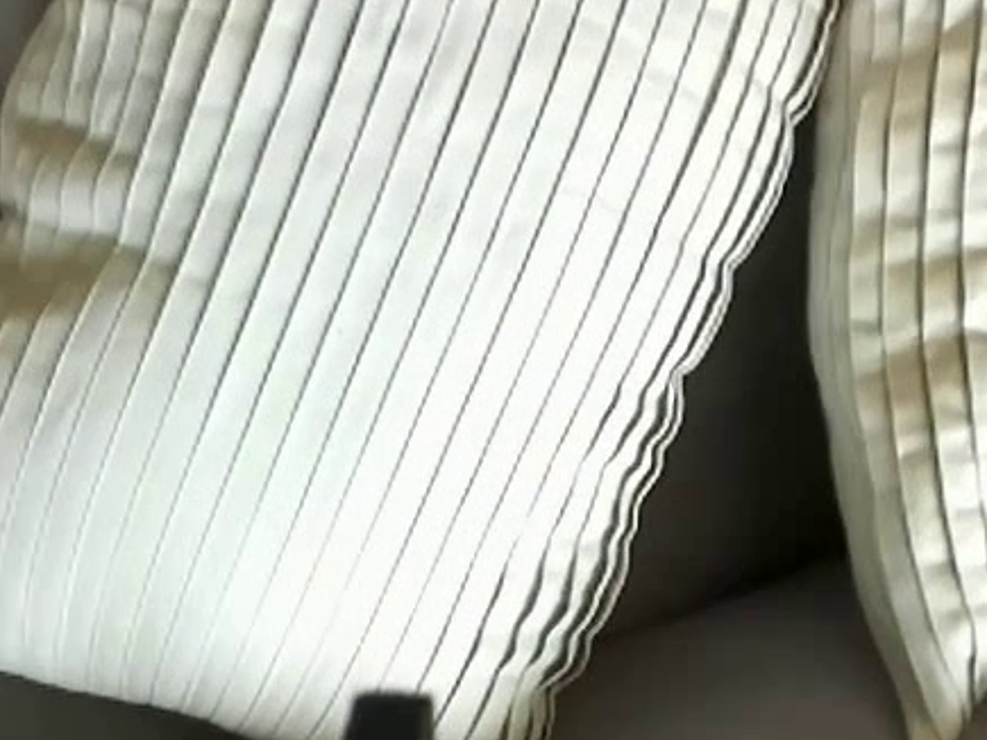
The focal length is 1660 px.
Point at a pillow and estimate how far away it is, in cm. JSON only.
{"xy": [418, 78], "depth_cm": 51.9}
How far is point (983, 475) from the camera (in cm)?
58.2
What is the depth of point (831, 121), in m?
0.58
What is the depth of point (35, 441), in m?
0.56
